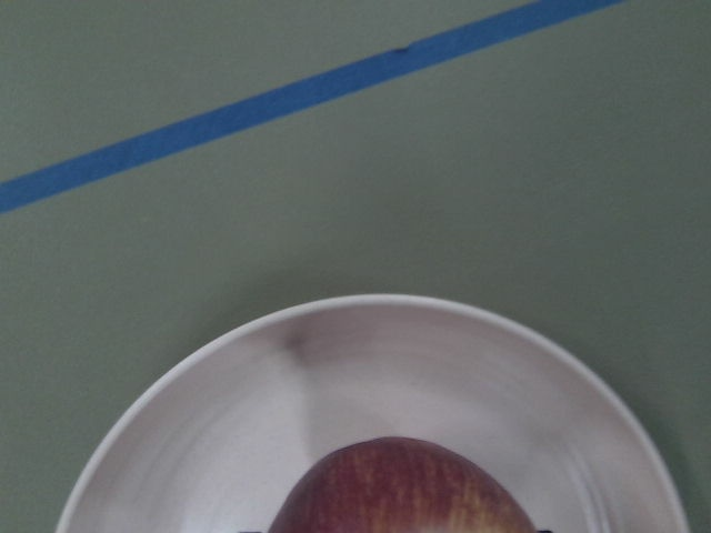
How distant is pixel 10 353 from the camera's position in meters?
0.177

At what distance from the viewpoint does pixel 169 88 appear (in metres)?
0.180

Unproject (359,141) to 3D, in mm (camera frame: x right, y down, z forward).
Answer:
(1, -45, 183)

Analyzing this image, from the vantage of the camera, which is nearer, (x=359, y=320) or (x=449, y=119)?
(x=359, y=320)

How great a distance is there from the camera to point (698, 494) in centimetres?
18.2

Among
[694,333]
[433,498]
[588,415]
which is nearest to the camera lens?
[433,498]

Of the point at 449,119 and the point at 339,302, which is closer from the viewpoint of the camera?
the point at 339,302

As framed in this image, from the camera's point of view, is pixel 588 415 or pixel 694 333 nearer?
pixel 588 415

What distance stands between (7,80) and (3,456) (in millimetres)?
130

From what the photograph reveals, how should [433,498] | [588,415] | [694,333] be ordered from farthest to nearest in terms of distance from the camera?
[694,333] > [588,415] > [433,498]

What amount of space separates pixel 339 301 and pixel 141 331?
0.075 metres

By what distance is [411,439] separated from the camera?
0.550 ft

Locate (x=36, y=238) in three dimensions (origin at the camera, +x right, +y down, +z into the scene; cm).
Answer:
(-11.0, -1.1, 17.8)

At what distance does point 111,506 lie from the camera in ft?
0.520

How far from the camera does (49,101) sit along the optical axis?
0.586 ft

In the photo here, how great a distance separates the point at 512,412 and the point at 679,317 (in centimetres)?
7.2

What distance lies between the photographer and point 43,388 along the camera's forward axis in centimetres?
17.8

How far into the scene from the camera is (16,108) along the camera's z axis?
17.8 cm

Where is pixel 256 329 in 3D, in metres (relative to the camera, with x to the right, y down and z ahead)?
(-0.029, 0.018, 0.151)

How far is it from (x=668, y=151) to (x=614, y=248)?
40 mm

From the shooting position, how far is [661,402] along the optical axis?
18.3 cm

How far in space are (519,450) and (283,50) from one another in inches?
6.28

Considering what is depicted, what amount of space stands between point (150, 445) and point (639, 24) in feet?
0.724
